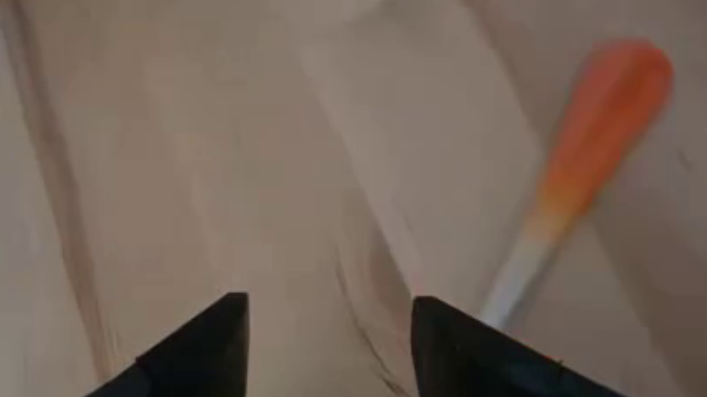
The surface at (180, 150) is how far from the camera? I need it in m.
Approximately 0.147 m.

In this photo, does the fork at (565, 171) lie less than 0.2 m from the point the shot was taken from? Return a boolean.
true

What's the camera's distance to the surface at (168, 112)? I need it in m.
That's 0.152 m.

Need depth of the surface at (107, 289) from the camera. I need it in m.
I'd say 0.142 m.

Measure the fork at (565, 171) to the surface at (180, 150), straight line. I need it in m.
It comes to 0.093 m.

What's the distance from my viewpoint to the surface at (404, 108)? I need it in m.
Roughly 0.133 m.

